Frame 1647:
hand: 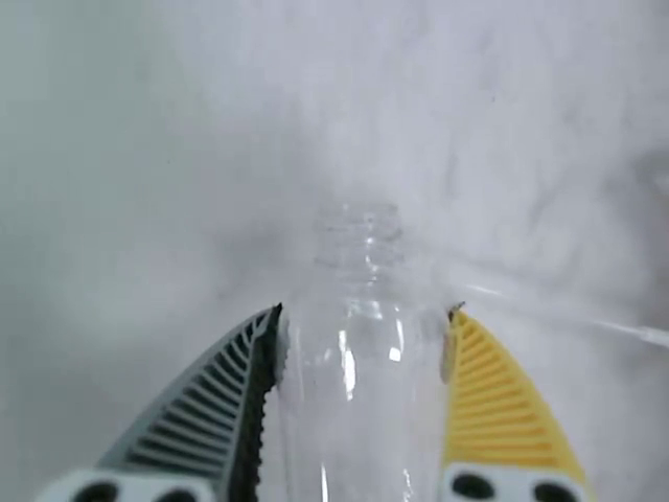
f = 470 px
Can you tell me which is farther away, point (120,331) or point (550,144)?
Point (120,331)
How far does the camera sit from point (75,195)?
0.161 meters
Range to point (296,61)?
0.147 meters
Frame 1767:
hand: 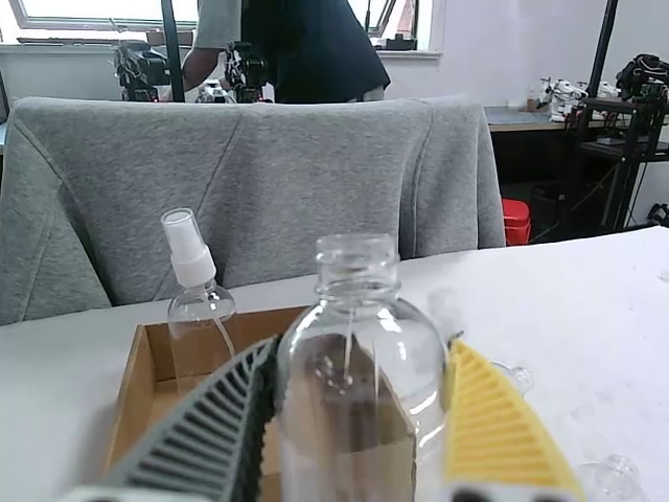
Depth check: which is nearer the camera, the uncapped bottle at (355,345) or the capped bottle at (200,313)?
The uncapped bottle
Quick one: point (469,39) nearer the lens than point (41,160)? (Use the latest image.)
No
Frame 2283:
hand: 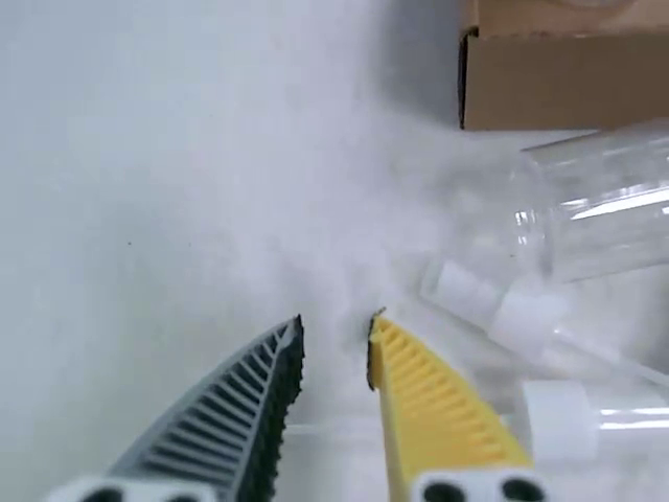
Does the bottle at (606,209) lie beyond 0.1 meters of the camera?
Yes
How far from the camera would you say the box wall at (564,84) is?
0.160 meters
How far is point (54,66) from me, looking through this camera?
0.268 meters
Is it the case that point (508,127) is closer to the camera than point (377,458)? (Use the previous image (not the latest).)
No
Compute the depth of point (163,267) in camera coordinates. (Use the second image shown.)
0.494 meters
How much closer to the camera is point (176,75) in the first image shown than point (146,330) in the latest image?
0.041 meters
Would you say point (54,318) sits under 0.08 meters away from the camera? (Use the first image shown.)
No
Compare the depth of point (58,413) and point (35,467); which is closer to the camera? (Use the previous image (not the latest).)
Point (35,467)
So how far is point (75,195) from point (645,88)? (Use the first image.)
0.182 meters
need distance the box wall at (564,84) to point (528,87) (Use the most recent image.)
0.012 meters
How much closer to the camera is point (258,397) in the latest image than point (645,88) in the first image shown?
0.035 meters
